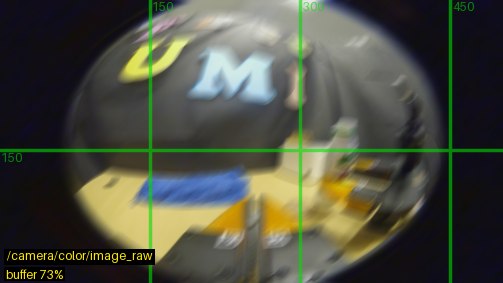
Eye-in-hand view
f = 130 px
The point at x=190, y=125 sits 482 mm from the camera.
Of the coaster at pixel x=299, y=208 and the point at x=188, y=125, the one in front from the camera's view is the coaster at pixel x=299, y=208.
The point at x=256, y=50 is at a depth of 555 mm.
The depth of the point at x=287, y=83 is 653 mm.
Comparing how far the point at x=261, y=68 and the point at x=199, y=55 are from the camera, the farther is the point at x=261, y=68.
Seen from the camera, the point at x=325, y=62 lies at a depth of 666 mm.
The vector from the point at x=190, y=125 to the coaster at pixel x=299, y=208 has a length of 522 mm.
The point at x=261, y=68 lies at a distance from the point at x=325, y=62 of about 592 mm.
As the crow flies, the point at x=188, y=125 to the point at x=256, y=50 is 620 mm.
